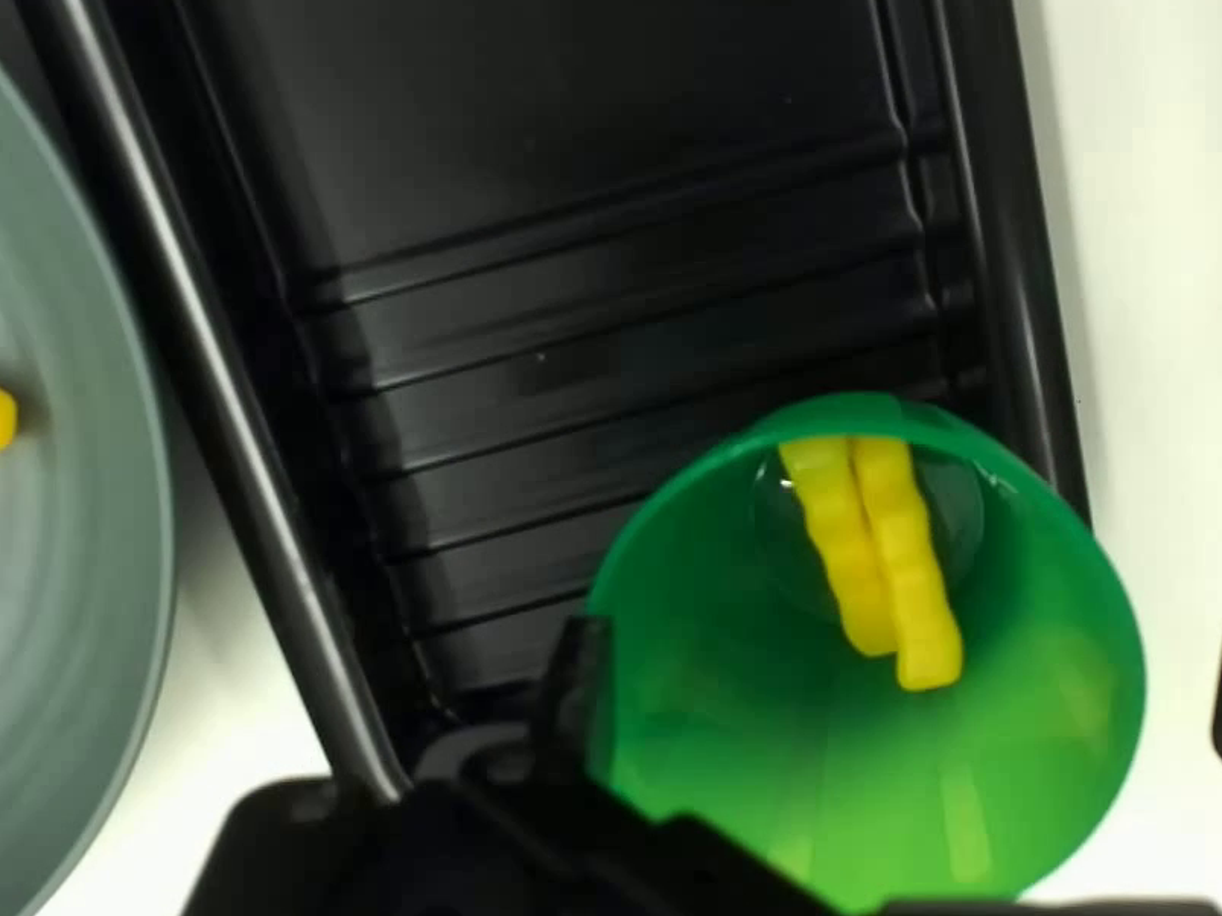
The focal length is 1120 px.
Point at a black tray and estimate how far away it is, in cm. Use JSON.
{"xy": [554, 206], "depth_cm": 21.5}
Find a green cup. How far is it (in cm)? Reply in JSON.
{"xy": [900, 791], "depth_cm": 19.0}
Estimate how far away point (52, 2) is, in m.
0.177
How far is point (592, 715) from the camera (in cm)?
13.1
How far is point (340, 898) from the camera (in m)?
0.096
